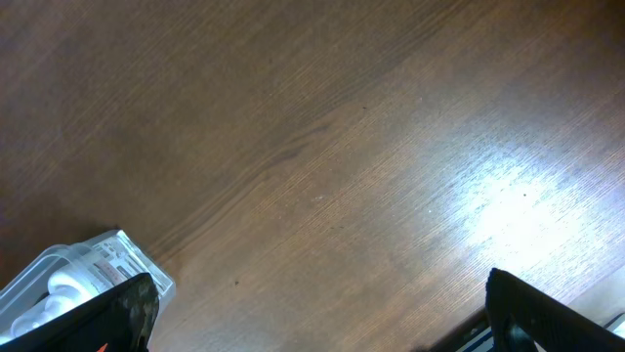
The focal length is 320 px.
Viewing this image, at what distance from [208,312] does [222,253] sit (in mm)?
84

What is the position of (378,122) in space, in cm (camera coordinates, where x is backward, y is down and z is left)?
(-37.4, -6.1, -8.1)

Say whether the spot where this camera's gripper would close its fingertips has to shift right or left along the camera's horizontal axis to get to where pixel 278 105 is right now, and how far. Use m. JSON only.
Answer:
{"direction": "left", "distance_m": 0.036}

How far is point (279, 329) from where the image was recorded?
0.41m

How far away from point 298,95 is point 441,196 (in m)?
0.21

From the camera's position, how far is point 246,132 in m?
0.38

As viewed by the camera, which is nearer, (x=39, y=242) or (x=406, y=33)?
(x=406, y=33)

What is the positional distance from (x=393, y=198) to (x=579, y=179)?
0.23m

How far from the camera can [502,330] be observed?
3.27 inches

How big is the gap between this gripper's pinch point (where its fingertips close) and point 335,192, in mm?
294

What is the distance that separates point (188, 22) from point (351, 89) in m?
0.20

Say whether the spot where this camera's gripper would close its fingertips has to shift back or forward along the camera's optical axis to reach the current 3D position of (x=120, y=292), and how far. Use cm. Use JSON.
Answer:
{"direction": "back", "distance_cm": 1.7}

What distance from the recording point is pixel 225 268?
1.319 ft

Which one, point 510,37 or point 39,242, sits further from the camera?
point 39,242

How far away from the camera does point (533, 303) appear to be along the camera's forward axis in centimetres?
7.3

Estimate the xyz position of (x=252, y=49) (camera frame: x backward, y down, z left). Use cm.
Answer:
(-36.2, -14.4, 6.5)

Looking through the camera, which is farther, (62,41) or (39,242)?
(39,242)

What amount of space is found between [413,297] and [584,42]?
1.182 feet

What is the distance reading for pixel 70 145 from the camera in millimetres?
380

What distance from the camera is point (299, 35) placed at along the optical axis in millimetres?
360

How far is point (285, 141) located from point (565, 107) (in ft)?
1.09

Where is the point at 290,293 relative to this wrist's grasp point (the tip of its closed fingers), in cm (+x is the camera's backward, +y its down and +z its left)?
(-31.2, 11.8, 2.4)

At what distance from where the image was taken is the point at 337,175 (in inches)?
15.10

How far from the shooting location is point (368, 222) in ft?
1.29

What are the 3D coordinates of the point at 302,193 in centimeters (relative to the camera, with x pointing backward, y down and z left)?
(-38.7, 2.2, 0.9)
